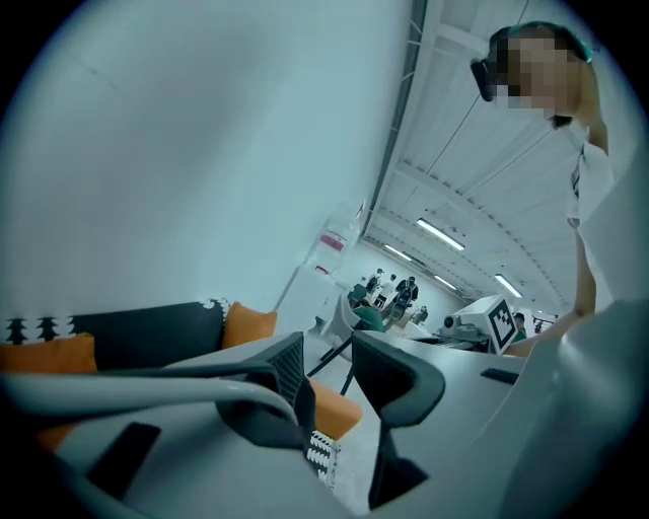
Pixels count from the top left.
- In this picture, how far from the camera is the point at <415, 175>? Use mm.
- 2001 mm or so.
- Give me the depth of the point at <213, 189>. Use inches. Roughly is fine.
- Estimated at 12 in.
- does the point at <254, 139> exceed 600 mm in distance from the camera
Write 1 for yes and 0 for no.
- 0
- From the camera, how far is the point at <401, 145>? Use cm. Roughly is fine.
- About 159 cm.
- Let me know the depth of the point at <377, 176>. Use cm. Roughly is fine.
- Around 244 cm.
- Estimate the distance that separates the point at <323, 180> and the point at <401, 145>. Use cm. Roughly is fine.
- It comes to 162 cm.
